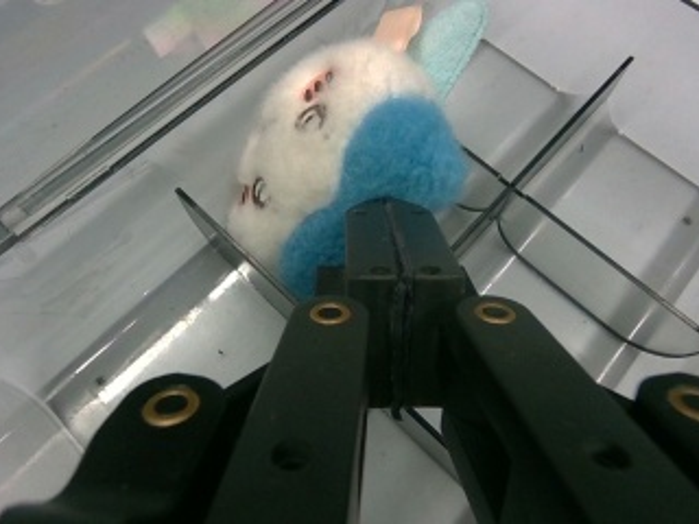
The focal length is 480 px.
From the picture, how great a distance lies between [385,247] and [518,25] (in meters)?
0.140

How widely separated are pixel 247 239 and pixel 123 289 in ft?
0.162

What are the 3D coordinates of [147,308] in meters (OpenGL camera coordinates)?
(-0.056, -0.013, -0.131)

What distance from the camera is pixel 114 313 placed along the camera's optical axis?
13.1 cm

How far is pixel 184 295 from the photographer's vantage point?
0.133 metres

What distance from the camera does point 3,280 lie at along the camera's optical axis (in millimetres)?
135

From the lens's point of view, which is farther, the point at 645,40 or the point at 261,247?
the point at 645,40

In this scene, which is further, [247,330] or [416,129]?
[247,330]

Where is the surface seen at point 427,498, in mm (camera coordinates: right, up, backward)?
(19, -58, -115)

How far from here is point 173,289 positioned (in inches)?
5.25

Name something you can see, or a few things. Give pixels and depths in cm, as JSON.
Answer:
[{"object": "small plush toy", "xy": [346, 164], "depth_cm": 9.5}]

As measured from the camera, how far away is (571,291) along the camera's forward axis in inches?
5.33

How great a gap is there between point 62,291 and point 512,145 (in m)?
0.144

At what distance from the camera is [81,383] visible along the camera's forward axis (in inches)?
4.89

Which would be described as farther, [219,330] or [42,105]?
[42,105]

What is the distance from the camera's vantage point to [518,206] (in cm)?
14.2

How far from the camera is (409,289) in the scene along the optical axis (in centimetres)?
7.3

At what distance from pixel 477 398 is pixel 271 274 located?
0.180 ft
